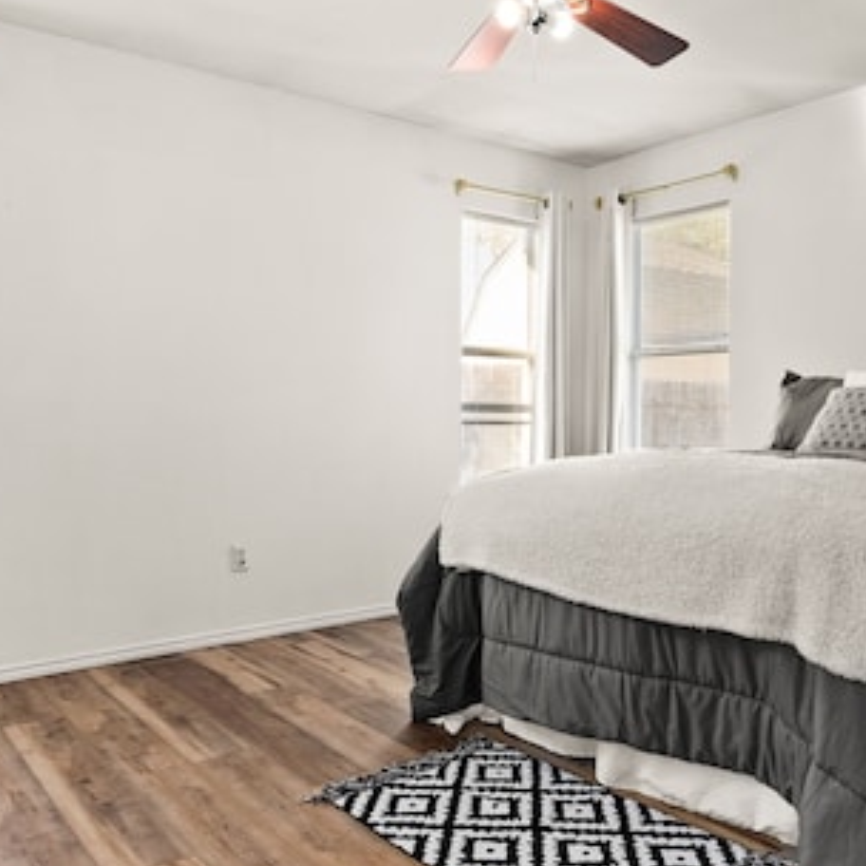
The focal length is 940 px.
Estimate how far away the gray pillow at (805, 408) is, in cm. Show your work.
Edges: (805, 376), (792, 450)
Real size ≈ 31.0 cm
Size in the image = √((805 − 792)² + (450 − 376)²) = 75 px
Distance = focal length × real size ÷ size in the image = 940 × 31.0 ÷ 75 = 388.5 cm
